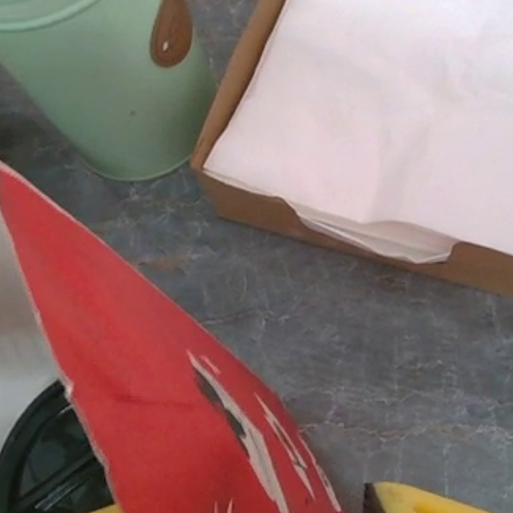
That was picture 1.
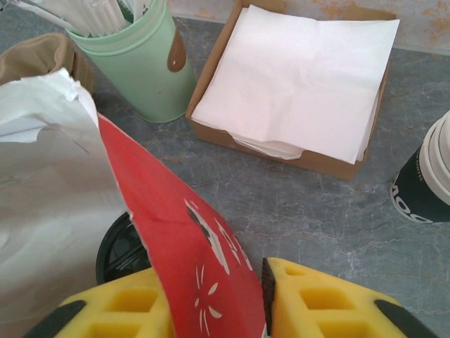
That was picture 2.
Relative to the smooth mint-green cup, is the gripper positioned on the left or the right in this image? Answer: right
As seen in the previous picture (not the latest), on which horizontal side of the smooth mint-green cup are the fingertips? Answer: right
